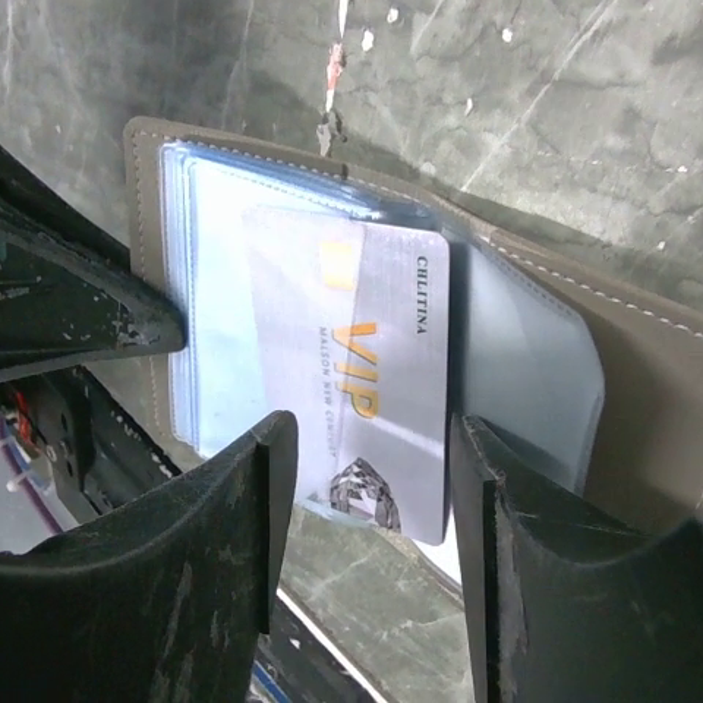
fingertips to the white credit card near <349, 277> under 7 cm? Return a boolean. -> True
